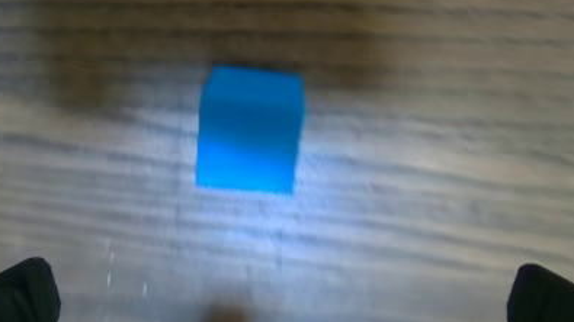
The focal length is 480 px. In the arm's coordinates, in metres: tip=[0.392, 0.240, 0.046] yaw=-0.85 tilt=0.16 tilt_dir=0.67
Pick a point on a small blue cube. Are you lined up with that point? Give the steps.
Small blue cube: at (249, 129)
Spot straight below the gripper: (281, 172)
Error right in the image ≈ -0.009 m
Error up in the image ≈ 0.024 m
Image right, in the arm's axes = (cos(yaw), sin(yaw)) = (cos(-0.85), sin(-0.85)) = (0.660, -0.751)
Image up, in the arm's axes = (-sin(yaw), cos(yaw)) = (0.751, 0.660)
Move = error right × image right + error up × image up = -0.009 × (0.660, -0.751) + 0.024 × (0.751, 0.660) = (0.012, 0.023) m
Target = tip + move = (0.392, 0.240) + (0.012, 0.023) = (0.404, 0.263) m
Distance to move = √(0.012² + 0.023²) = 0.026 m
Lined up (within 0.02 m)? 0.026 ≥ 0.02, so no
